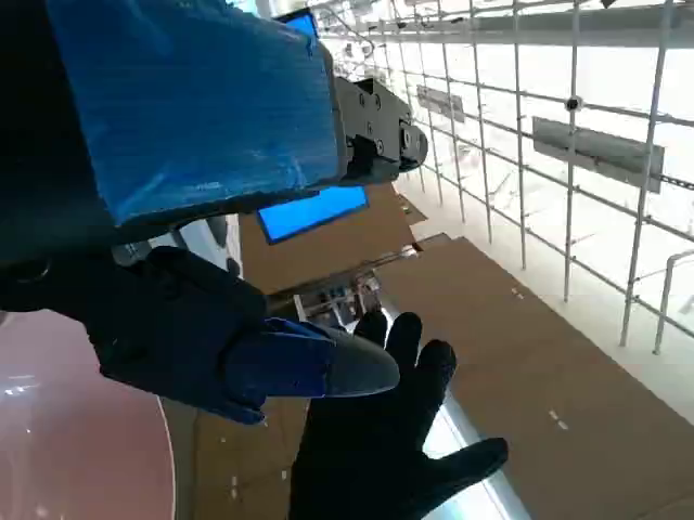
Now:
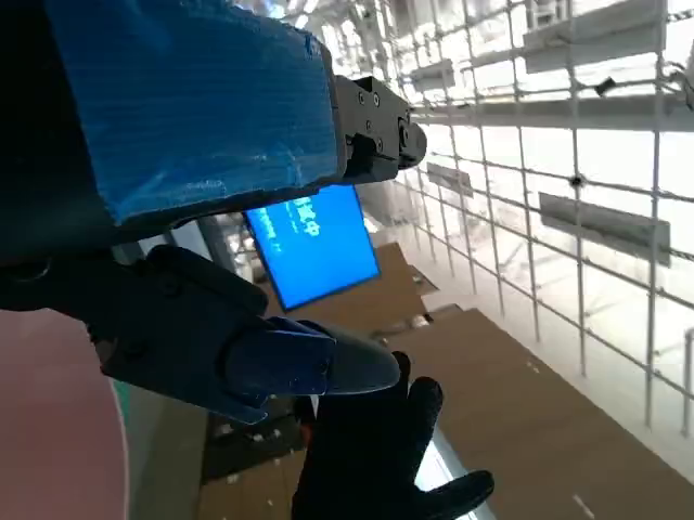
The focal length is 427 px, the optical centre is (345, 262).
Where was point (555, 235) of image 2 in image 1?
[547, 162]
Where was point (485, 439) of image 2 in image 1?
[470, 363]
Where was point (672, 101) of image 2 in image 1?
[682, 12]
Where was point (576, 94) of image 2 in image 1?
[578, 6]
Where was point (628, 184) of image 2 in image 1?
[626, 107]
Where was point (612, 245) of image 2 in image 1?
[604, 172]
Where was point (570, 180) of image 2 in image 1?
[567, 103]
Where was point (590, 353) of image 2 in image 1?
[574, 280]
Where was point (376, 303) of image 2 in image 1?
[365, 234]
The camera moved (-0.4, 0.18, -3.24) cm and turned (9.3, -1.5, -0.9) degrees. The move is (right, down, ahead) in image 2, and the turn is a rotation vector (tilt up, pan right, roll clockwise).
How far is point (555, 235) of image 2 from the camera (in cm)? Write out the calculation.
Same point in image 1: (547, 162)
Lens distortion: small
With the camera's turn undone = (547, 162) rotated by (-9.3, 1.5, 0.9) degrees = (557, 235)
Parallax in x = 557 - 555 = 2 px, too small to triangulate
Depth by eye ≈ 323.8 cm
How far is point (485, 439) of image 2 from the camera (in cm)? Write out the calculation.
Same point in image 1: (470, 363)
Lens distortion: small
With the camera's turn undone = (470, 363) rotated by (-9.3, 1.5, 0.9) degrees = (487, 443)
Parallax in y = 443 - 439 = 4 px, too small to triangulate
Depth by eye ≈ 218.8 cm
